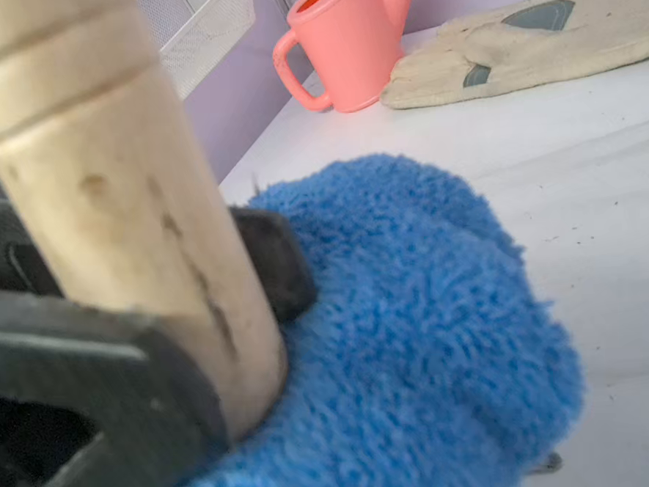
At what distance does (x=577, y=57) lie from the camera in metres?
0.45

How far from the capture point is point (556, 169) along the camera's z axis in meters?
0.39

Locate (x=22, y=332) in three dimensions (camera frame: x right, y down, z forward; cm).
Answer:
(-3.3, 0.9, 4.9)

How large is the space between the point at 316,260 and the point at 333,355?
0.01 m

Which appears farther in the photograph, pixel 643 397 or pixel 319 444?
pixel 643 397

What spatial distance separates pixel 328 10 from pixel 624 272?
369 millimetres

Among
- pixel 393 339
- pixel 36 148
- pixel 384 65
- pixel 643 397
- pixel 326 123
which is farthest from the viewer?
pixel 326 123

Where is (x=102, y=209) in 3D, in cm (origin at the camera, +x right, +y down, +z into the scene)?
(-2.3, -0.3, 4.8)

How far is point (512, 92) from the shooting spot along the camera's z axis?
0.48 metres

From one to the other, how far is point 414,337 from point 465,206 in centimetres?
2.7

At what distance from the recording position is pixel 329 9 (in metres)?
0.54

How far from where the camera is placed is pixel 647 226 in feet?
1.08

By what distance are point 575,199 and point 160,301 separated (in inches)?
14.25

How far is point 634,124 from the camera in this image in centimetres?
38.8

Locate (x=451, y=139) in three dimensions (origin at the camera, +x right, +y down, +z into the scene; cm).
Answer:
(10.7, -8.4, 48.0)

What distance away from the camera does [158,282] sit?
0.05 m

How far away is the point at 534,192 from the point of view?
38.8cm

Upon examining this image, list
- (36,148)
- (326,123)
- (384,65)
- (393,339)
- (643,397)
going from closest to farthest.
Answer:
(36,148) < (393,339) < (643,397) < (384,65) < (326,123)

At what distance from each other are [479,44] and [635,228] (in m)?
0.26

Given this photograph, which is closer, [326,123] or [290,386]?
[290,386]

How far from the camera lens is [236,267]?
0.194 feet

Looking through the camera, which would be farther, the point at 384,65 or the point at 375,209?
the point at 384,65

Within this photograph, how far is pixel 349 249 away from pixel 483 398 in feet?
0.08
